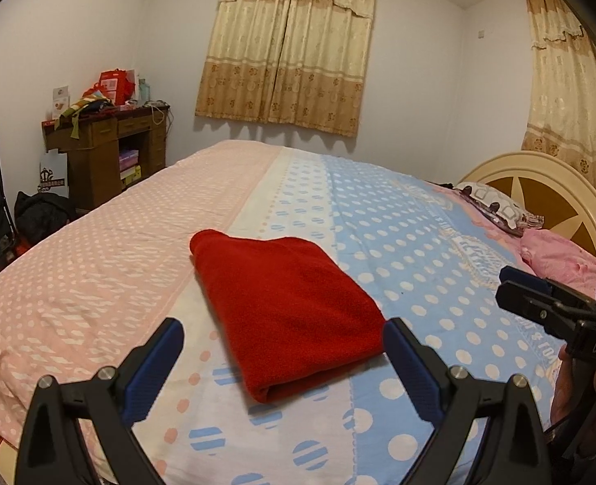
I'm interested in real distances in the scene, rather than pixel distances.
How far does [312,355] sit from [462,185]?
168.4 centimetres

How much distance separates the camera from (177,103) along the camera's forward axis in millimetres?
2014

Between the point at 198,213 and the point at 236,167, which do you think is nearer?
the point at 198,213

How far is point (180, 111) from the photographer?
206.5cm

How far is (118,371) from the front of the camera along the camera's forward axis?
59 mm

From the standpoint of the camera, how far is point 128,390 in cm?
5.3

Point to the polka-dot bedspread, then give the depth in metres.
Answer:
[411,257], 0.529 metres

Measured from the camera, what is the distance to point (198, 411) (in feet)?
0.554

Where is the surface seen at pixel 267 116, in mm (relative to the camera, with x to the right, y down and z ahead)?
(-258, -1155, 2056)

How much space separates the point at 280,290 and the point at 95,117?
1706mm

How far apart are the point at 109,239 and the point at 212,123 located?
7.250 feet

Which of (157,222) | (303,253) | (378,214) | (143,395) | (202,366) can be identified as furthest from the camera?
(378,214)

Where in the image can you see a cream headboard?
(542, 192)

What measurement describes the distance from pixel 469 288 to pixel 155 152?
8.249 feet

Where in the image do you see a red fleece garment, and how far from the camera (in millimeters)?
(284, 306), 247 millimeters

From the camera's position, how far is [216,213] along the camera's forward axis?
53.0cm

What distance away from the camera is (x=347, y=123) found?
2.095m

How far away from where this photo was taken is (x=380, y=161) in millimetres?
2317

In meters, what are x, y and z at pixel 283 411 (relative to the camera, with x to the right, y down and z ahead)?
(-0.011, 0.153, 0.189)

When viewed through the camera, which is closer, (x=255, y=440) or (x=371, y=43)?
(x=255, y=440)
